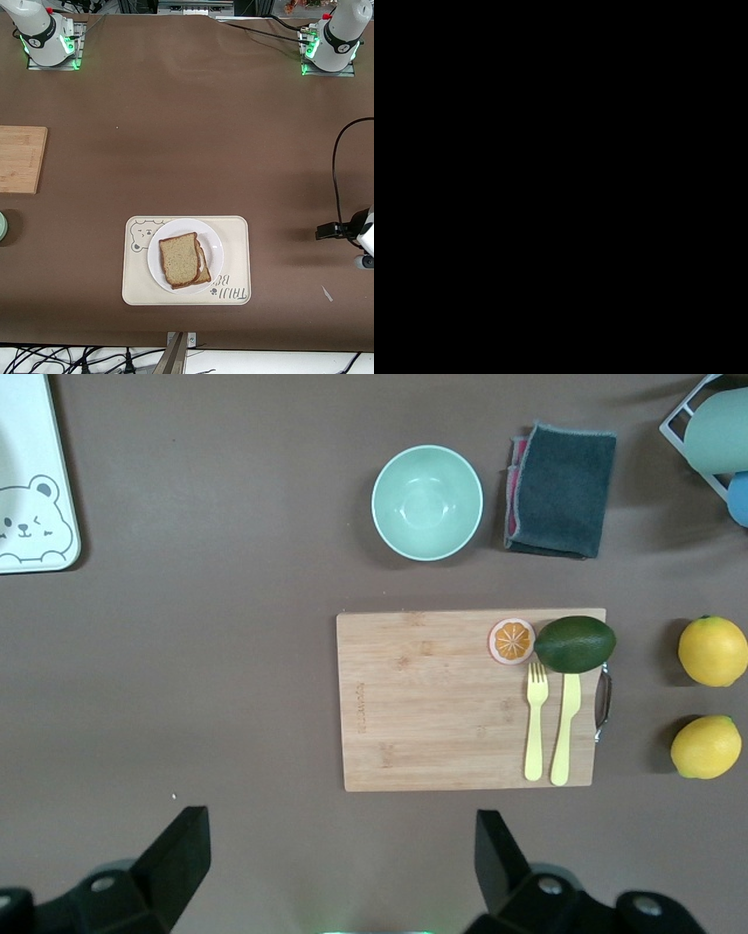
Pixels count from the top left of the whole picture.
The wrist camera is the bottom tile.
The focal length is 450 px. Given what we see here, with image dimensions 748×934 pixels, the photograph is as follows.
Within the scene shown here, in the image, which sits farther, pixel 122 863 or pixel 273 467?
pixel 122 863

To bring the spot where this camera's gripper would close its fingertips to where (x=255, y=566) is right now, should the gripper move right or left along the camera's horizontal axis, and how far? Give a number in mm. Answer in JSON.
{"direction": "left", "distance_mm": 139}

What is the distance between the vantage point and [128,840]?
0.636 metres

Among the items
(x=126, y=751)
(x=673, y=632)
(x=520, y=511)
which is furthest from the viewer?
(x=126, y=751)

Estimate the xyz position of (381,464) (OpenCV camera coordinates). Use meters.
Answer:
(0.006, -0.225, 0.529)

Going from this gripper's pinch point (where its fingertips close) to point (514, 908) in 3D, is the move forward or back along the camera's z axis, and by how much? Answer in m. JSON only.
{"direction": "back", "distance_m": 0.066}

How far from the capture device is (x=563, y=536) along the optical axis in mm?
519

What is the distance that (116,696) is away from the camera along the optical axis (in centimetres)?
59.4

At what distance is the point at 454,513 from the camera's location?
51.9cm

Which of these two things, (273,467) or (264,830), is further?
(264,830)

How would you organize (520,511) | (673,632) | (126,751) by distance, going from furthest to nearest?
(126,751), (673,632), (520,511)

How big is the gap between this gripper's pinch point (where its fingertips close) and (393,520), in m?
0.421

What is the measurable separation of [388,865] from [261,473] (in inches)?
21.49

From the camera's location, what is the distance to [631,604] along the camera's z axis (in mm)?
557

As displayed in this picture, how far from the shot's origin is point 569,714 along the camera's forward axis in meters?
0.570

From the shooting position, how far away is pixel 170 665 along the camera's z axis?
58.5cm

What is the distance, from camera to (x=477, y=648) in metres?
0.556

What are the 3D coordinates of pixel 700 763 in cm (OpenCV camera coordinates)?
(39.3, 13.0, 54.3)

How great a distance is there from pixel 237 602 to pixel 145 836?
1.197ft

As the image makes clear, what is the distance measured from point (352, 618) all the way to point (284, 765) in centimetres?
22.5

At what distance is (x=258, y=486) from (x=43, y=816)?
54.7 cm

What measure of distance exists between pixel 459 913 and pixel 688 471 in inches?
25.77

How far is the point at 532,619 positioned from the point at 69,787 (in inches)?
25.91

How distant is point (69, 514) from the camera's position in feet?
1.778

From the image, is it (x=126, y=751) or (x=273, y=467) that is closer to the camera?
(x=273, y=467)

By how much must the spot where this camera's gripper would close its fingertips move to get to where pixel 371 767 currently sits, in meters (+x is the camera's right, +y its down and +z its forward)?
(0.003, 0.087, 0.430)

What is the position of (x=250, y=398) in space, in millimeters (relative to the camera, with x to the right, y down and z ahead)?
(-145, -298, 517)
